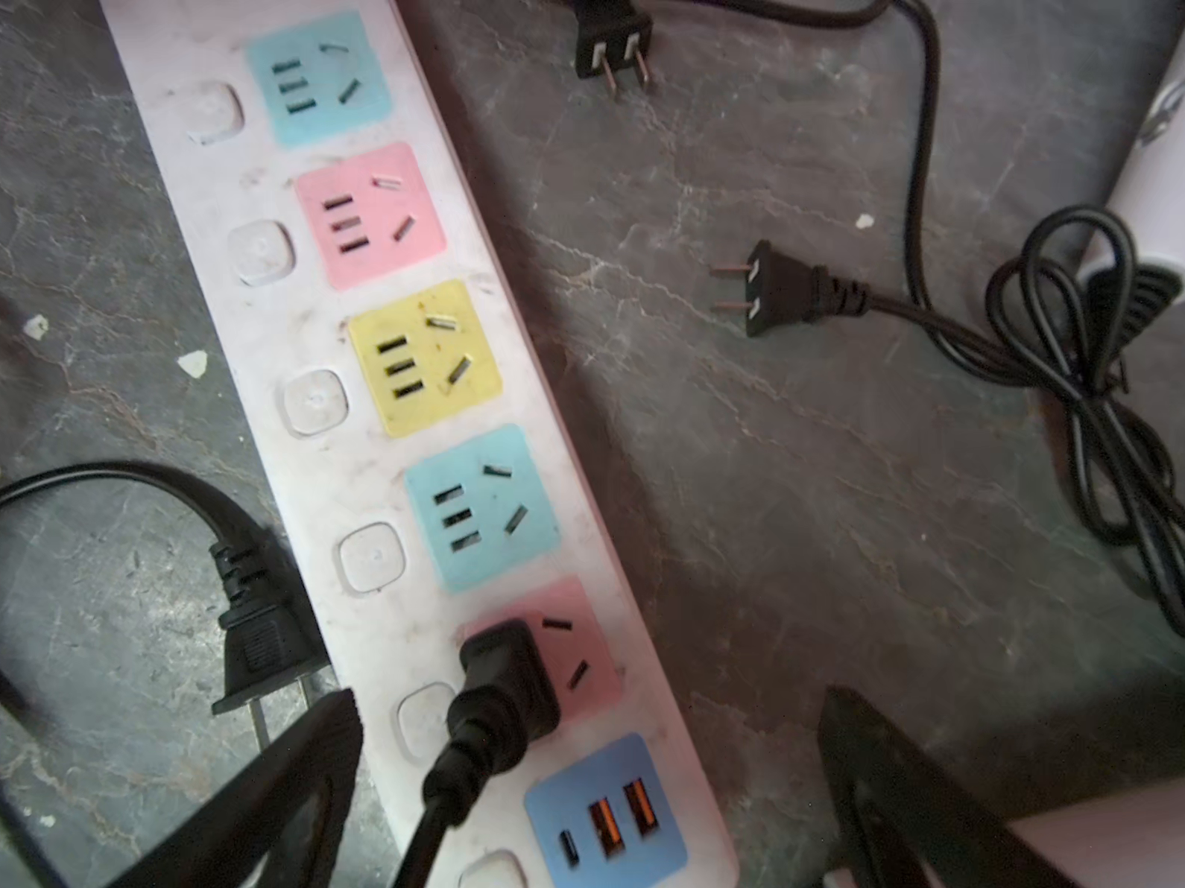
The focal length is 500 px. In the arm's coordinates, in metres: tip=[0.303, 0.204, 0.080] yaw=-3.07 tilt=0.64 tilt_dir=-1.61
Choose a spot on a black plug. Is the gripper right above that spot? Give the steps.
Black plug: at (508, 681)
Spot straight below the gripper: (578, 668)
Offset right in the image ~ -0.018 m
Offset up in the image ~ 0.002 m
Image right, in the arm's axes = (cos(yaw), sin(yaw)) = (cos(-3.07), sin(-3.07)) = (-0.997, -0.072)
Image up, in the arm's axes = (-sin(yaw), cos(yaw)) = (0.072, -0.997)
Move = offset right * image right + offset up * image up = -0.018 * (-0.997, -0.072) + 0.002 * (0.072, -0.997) = (0.018, -0.001) m
Target = tip + move = (0.303, 0.204) + (0.018, -0.001) = (0.321, 0.203) m
Distance to move = sqrt(0.018**2 + (-0.001)**2) = 0.018 m
Lined up (within 0.02 m)? 0.018 < 0.02, so yes
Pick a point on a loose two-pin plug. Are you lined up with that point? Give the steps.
Loose two-pin plug: at (781, 290)
Spot straight below the gripper: (578, 668)
Offset right in the image ~ 0.067 m
Offset up in the image ~ 0.107 m
Image right, in the arm's axes = (cos(yaw), sin(yaw)) = (cos(-3.07), sin(-3.07)) = (-0.997, -0.072)
Image up, in the arm's axes = (-sin(yaw), cos(yaw)) = (0.072, -0.997)
Move = offset right * image right + offset up * image up = 0.067 * (-0.997, -0.072) + 0.107 * (0.072, -0.997) = (-0.059, -0.112) m
Target = tip + move = (0.303, 0.204) + (-0.059, -0.112) = (0.244, 0.092) m
Distance to move = sqrt((-0.059)**2 + (-0.112)**2) = 0.127 m
Lined up (within 0.02 m)? 0.127 >= 0.02, so no
